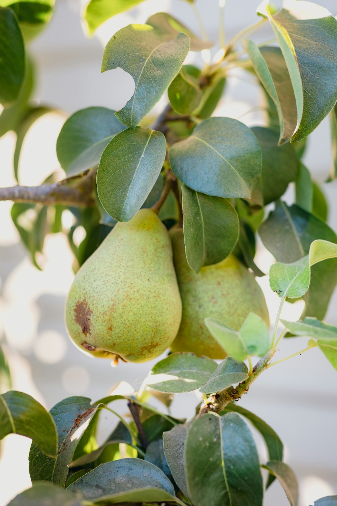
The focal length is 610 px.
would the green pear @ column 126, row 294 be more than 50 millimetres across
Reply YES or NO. YES
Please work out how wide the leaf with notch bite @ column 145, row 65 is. 45 millimetres
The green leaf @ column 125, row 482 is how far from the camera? 344 millimetres
